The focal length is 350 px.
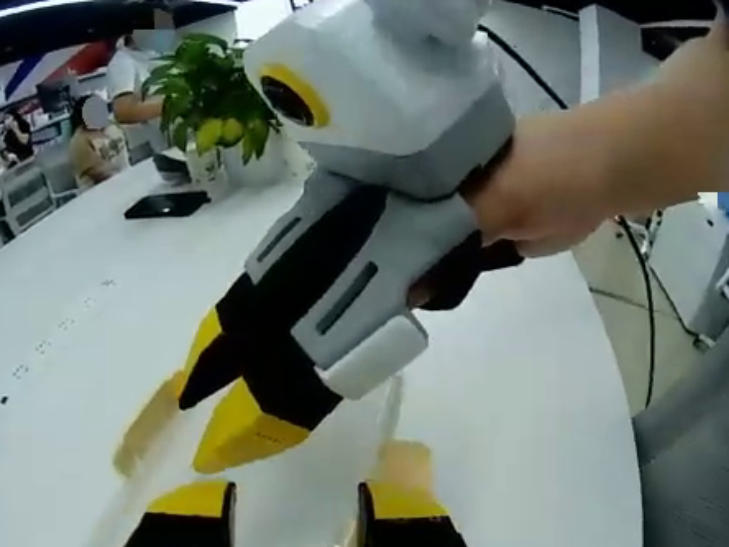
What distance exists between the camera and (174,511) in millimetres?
64

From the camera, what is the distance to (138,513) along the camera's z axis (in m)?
0.146

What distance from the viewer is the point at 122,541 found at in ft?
0.414

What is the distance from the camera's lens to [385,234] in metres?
0.110

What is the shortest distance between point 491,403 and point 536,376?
5.7 cm

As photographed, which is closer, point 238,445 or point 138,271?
point 238,445

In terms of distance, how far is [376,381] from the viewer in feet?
0.346

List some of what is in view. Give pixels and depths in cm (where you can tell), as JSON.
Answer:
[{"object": "potted plant", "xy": [209, 89], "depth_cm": 48.2}, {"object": "dark tablet", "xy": [160, 204], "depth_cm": 56.3}, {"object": "grey chair", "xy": [723, 475]}]

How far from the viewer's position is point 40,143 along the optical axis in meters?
2.613

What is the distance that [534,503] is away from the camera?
17.4 cm

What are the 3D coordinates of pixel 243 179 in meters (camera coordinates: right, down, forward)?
(-0.224, -0.186, 0.627)

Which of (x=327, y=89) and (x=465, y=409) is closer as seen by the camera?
(x=327, y=89)

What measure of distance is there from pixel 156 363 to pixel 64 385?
0.104 meters

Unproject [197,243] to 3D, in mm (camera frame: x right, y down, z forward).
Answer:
(-227, -46, 441)

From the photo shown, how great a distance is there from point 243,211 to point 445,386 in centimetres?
42.1

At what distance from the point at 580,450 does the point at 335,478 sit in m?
0.189

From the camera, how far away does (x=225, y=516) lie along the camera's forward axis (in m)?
0.070
